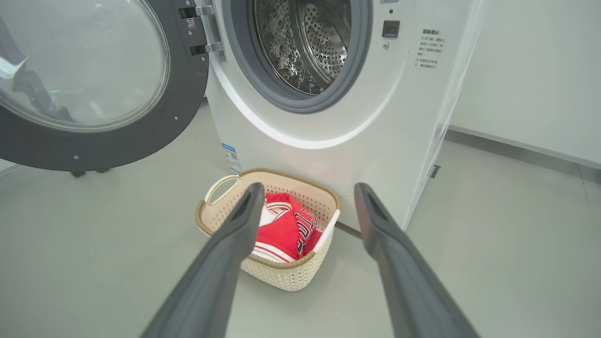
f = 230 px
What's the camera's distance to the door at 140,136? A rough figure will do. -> It's 48 cm away.
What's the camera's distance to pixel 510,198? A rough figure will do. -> It's 68 cm away.
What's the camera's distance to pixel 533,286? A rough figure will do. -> It's 47 cm away.
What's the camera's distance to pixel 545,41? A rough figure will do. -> It's 58 cm away.
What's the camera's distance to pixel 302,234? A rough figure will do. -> It's 49 cm away.
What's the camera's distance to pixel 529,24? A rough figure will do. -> It's 59 cm away.
